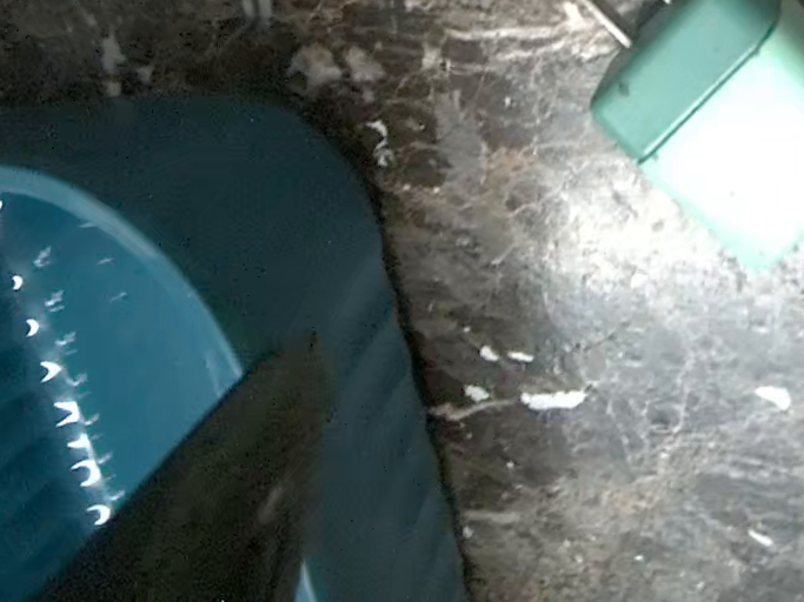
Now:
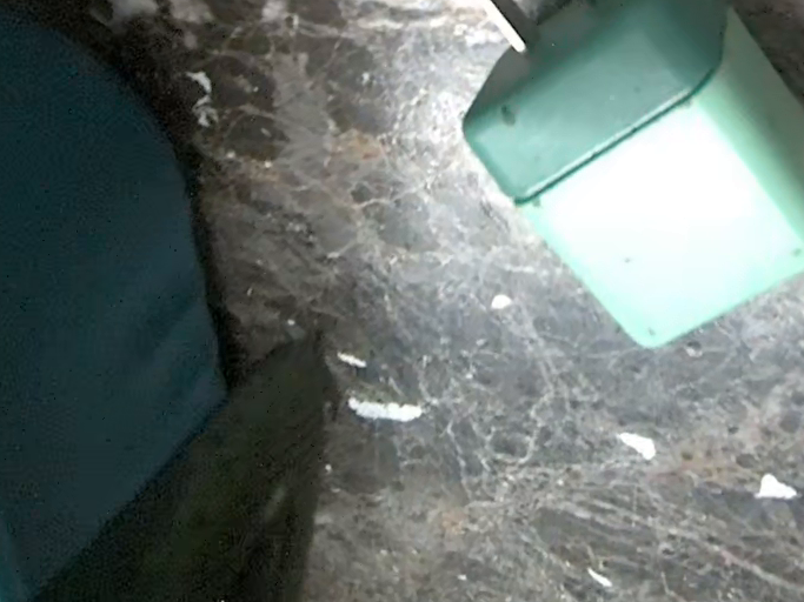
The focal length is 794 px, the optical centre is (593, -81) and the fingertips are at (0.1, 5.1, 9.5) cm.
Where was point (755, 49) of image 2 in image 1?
out of view
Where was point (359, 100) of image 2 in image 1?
[504, 121]
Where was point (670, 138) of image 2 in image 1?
[749, 84]
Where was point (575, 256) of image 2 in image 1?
[689, 202]
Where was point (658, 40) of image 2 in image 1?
[727, 8]
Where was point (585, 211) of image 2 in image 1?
[692, 159]
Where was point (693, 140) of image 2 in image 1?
[767, 83]
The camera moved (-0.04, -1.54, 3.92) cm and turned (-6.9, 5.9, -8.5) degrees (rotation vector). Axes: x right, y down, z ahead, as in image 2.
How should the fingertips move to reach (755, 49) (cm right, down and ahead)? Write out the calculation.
Match in image 1: out of view, so can't triangulate
Depth ≈ 12.7 cm
Right of the camera ≈ 2.6 cm
Down from the camera ≈ 1.9 cm
From the fingertips = (right, down, depth) − fingertips = (2.6, 1.9, 12.7) − (0.1, 5.1, 9.5) = (2.5, -3.2, 3.2) cm
If I closed now, would that point be between the fingertips? no
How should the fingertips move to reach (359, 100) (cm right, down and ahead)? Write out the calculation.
Match in image 1: (504, 121)
Lens distortion: small
With the camera's turn undone = (504, 121) rotated by (6.9, -5.9, 8.5) degrees = (401, 4)
Shift in y = 4 − 100 = -96 px
Pixels from centre = 4 − (-81) = 85 px
Depth = (focal length × move down − pixels from centre × move ahead) ÷ shift = (794 × (-1.54) − 85 × 3.92) ÷ (-96) = (-1222.76 − 333.2) ÷ (-96) = -1555.96 ÷ (-96) = 16.2 cm
Right of the camera ≈ -4.7 cm
Down from the camera ≈ 3.4 cm
From the fingertips = (right, down, depth) − fingertips = (-4.7, 3.4, 16.2) − (0.1, 5.1, 9.5) = (-4.8, -1.7, 6.7) cm
If I closed now, would that point be between the fingertips? no
